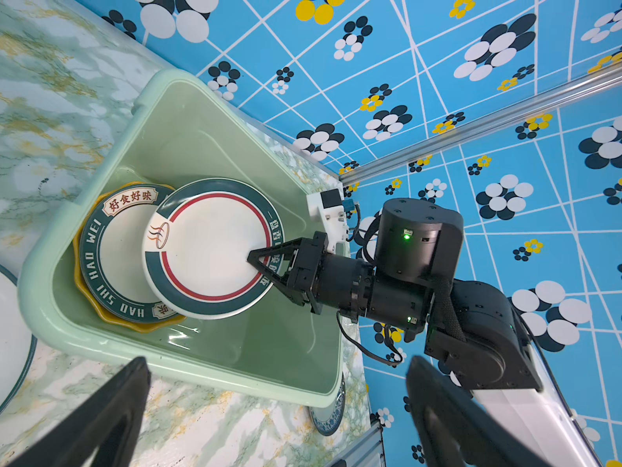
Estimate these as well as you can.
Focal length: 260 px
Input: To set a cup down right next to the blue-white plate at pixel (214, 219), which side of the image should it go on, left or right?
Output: left
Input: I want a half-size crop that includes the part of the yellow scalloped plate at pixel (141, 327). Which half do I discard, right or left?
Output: right
